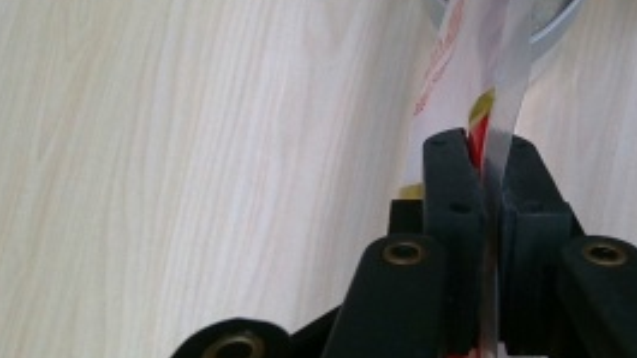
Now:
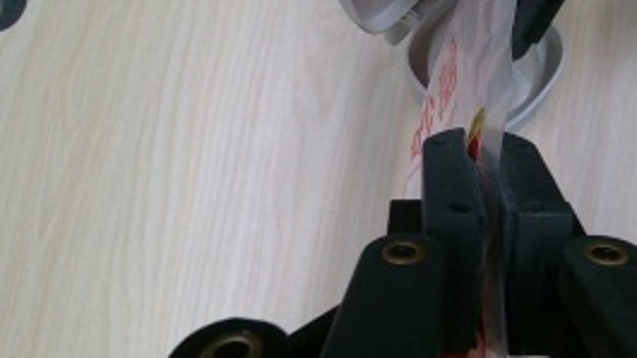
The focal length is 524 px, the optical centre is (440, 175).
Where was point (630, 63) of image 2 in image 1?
out of view
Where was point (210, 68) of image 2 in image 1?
out of view
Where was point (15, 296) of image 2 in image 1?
[11, 217]
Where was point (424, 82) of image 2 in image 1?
out of view
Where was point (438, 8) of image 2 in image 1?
out of view
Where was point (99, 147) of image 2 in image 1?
[102, 69]
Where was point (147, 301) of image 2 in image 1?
[145, 228]
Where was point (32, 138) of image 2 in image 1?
[34, 56]
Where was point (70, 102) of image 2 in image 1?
[74, 21]
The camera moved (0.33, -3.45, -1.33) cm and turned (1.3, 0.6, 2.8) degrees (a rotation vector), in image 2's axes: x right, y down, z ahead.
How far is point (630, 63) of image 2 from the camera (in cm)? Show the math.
In image 1: out of view, so can't triangulate
Estimated depth: about 37.3 cm
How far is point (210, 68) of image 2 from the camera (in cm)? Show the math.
In image 1: out of view, so can't triangulate
Estimated depth: about 38.5 cm
